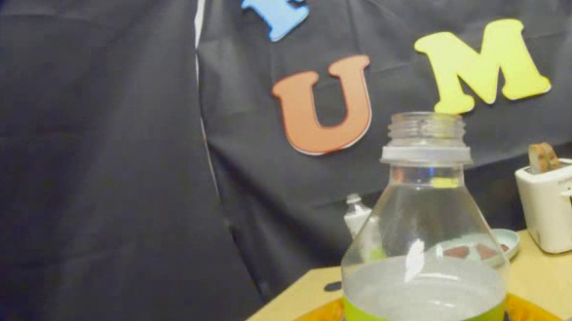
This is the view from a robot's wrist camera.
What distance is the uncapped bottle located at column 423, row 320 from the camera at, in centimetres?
8.0 cm
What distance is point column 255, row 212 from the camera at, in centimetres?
97.2 cm
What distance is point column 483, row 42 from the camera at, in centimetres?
70.0 cm
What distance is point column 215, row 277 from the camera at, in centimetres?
85.0 cm
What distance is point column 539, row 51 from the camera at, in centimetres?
61.0 cm
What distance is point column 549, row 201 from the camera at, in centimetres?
37.2 cm
